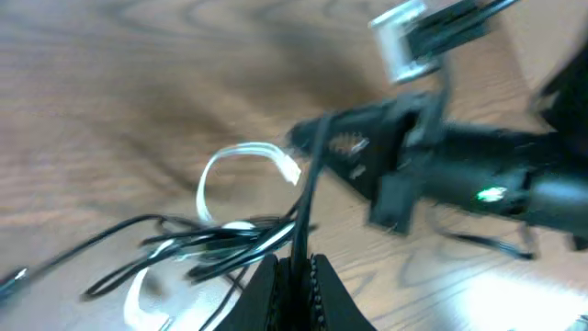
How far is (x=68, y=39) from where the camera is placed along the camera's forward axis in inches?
13.75

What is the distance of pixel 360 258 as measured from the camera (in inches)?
17.67

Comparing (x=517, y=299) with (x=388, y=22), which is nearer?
(x=388, y=22)

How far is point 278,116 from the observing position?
0.44m

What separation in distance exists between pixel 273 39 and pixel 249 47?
0.04 m

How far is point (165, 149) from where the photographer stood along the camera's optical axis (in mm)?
368

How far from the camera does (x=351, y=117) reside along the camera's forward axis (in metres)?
0.21

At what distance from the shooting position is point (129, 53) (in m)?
0.37

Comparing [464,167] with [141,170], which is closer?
[464,167]

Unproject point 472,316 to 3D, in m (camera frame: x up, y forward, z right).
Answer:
(-0.263, 0.516, 0.308)

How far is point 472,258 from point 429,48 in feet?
1.71

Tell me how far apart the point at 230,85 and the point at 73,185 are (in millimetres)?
225

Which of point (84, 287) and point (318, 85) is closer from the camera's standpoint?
point (84, 287)

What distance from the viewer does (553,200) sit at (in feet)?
0.53

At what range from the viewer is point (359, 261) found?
44.7 cm

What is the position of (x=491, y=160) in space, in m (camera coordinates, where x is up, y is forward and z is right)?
(0.003, 0.172, 0.113)

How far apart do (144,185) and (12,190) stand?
12.0 cm
